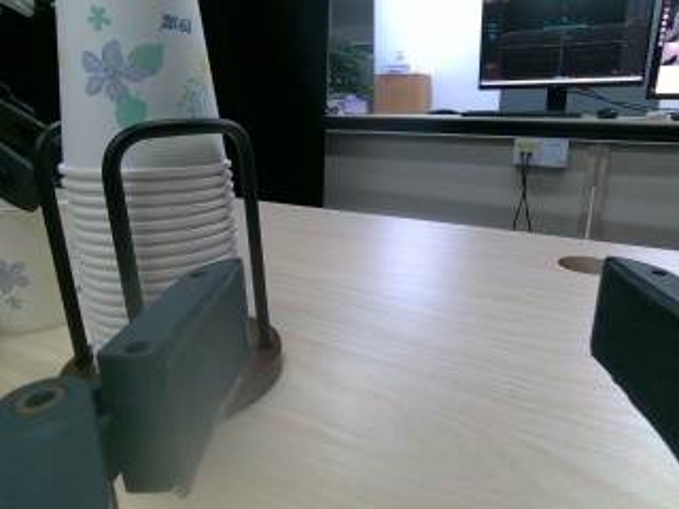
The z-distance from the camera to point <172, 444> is 2.6 in.
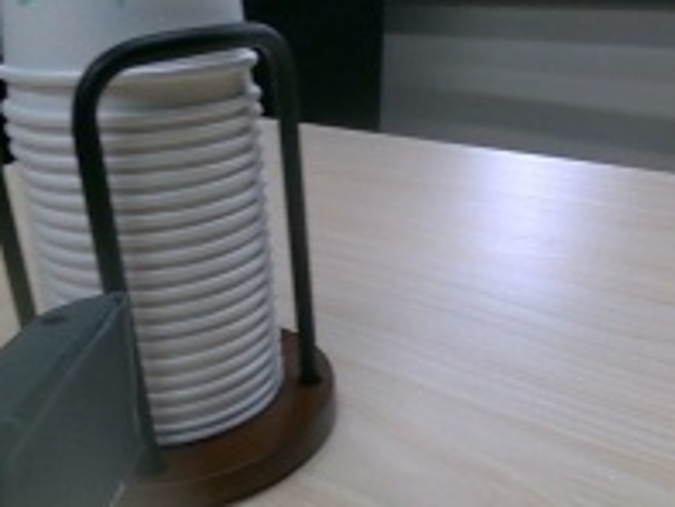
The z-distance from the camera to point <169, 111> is 7.6 in.
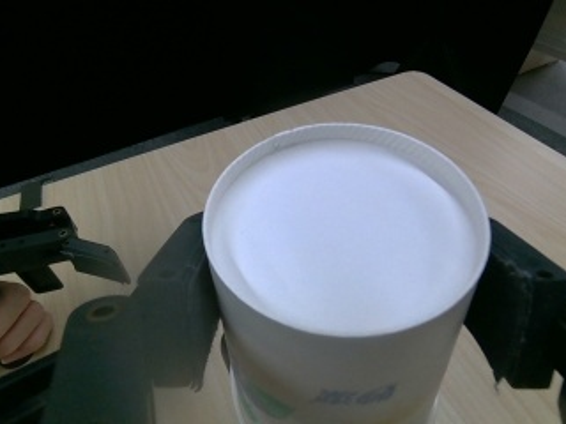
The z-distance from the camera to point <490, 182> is 14.7 in.
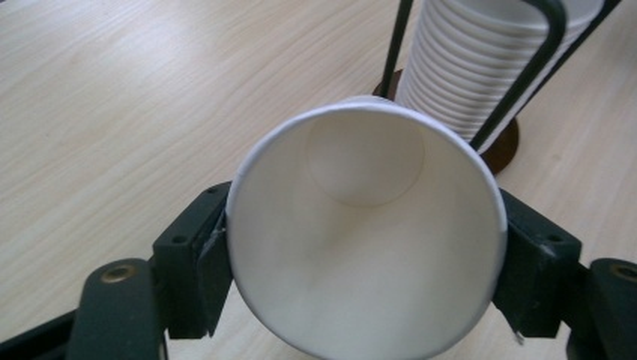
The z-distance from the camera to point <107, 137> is 8.9 in.
